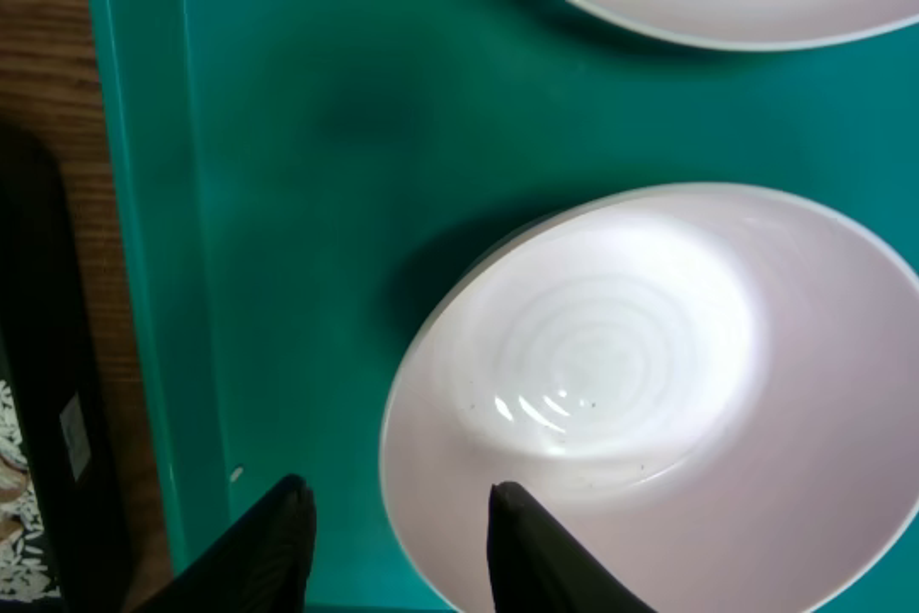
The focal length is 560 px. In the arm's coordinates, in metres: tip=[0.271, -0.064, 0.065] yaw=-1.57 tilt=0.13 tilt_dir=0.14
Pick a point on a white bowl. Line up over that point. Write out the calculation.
White bowl: pixel (676, 365)
Where the gripper would land: (403, 385)
Offset right in the picture: about 0.080 m
Offset up in the picture: about -0.005 m, after correcting for the viewing angle (in raw pixels, the point is above the landing spot)
Picture right, in the arm's axes = (cos(yaw), sin(yaw)) = (cos(-1.57), sin(-1.57)) = (0.001, -1.000)
Picture up, in the arm's axes = (-sin(yaw), cos(yaw)) = (1.000, 0.001)
Move = offset right * picture right + offset up * picture up = 0.080 * (0.001, -1.000) + (-0.005) * (1.000, 0.001) = (-0.005, -0.080) m
Goal = tip + move = (0.271, -0.064) + (-0.005, -0.080) = (0.266, -0.144) m
Distance to move = sqrt((-0.005)^2 + (-0.080)^2) = 0.080 m
Lined up before moving (within 0.02 m)? 0.080 >= 0.02, so no
